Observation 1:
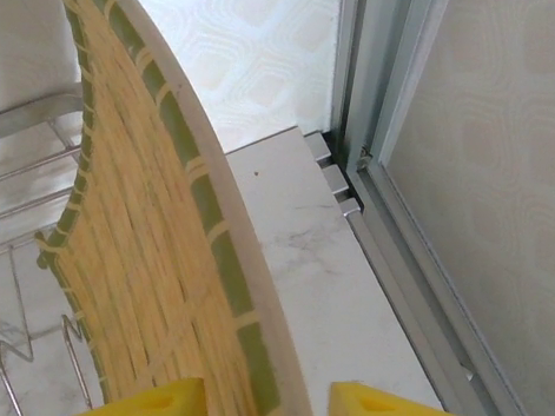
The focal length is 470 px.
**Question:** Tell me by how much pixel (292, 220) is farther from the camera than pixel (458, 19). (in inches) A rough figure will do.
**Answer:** ~4 inches

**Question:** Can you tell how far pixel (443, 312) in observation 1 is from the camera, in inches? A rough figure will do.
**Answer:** ~12 inches

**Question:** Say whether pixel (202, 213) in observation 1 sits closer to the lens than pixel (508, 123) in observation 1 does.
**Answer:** yes

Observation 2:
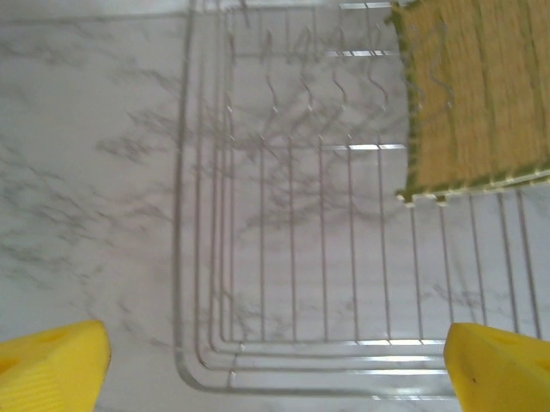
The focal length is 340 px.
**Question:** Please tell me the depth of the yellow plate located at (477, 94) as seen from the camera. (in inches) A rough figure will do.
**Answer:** ~11 inches

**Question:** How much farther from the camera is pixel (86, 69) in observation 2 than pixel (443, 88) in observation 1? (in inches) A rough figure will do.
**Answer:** 6 inches

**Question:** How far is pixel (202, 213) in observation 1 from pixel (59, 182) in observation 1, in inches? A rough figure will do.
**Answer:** ~9 inches

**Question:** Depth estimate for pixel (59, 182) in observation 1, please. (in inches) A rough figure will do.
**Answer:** ~11 inches

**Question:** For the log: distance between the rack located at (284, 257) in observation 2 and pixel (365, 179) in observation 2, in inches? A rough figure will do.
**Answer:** ~5 inches

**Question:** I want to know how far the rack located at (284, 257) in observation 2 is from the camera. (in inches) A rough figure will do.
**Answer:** ~14 inches

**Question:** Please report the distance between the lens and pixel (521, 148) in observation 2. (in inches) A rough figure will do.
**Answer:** ~10 inches

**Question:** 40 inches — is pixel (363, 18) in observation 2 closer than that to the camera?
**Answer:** yes

